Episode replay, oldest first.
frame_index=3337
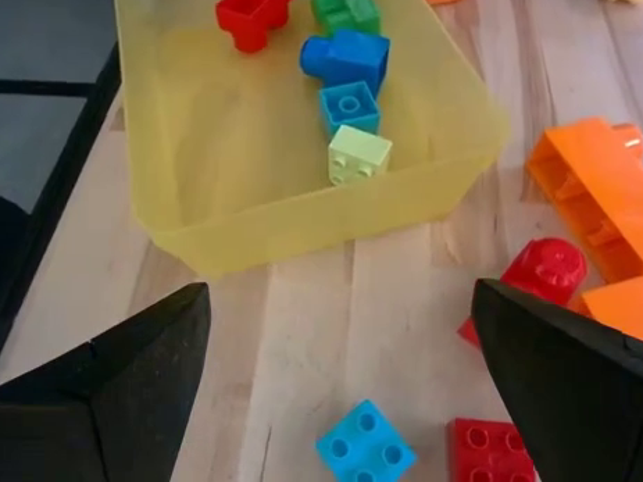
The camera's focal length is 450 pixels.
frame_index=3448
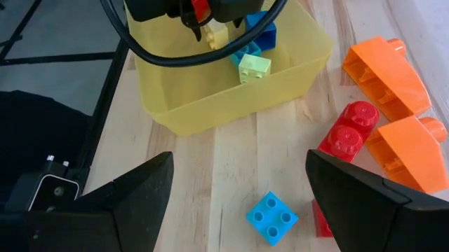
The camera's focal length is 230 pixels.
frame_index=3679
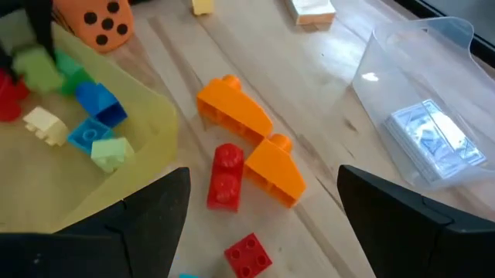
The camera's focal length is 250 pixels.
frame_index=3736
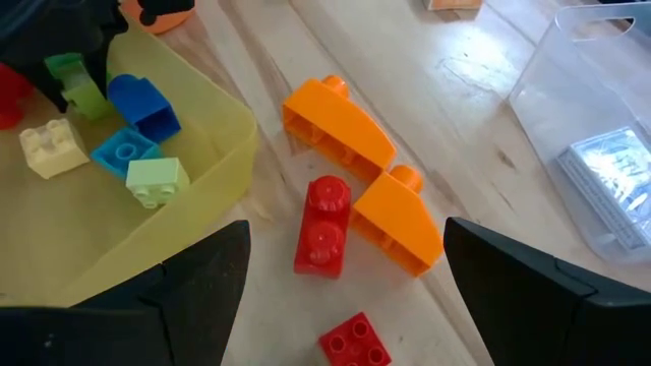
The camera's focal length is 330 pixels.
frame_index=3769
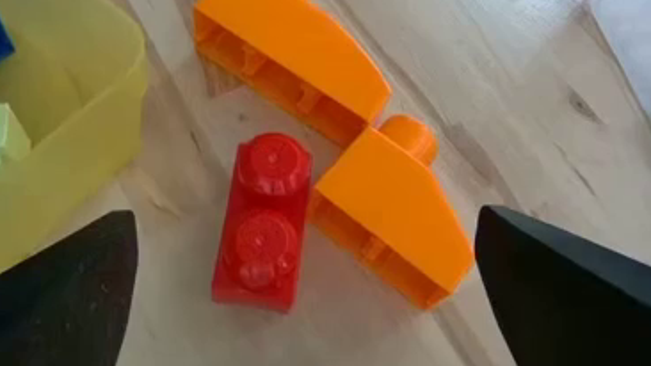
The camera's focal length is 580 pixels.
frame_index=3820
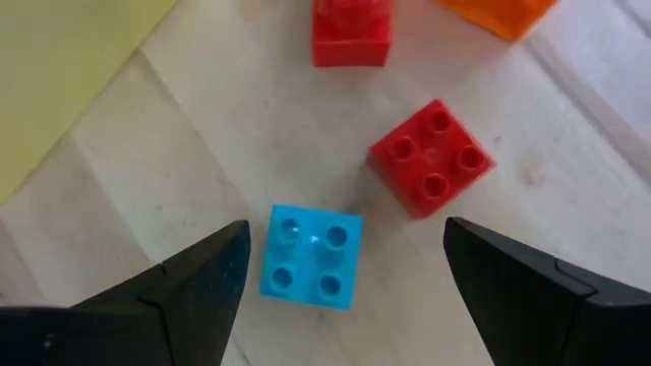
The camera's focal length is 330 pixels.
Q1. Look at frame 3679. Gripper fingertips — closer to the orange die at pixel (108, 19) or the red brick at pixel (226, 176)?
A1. the red brick

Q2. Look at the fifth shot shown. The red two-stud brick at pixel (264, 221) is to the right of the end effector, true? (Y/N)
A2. N

